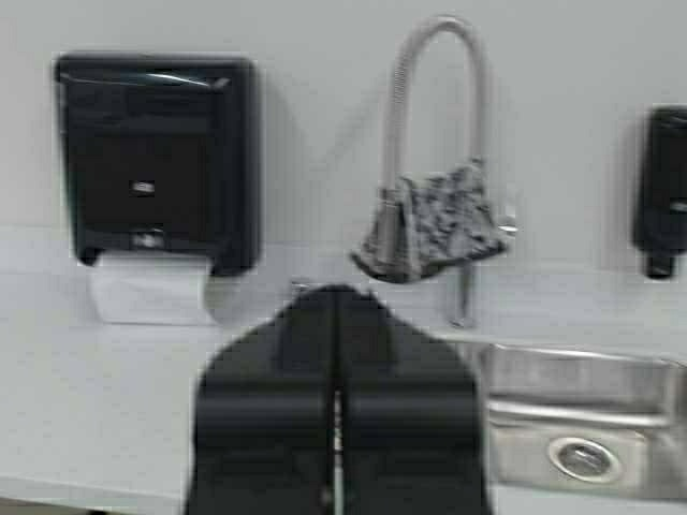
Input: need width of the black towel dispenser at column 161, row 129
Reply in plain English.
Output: The breadth of the black towel dispenser at column 161, row 129 is about 296 mm.
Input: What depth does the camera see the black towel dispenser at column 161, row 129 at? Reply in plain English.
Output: Along the camera's viewing axis, the black towel dispenser at column 161, row 129 is 1042 mm out.
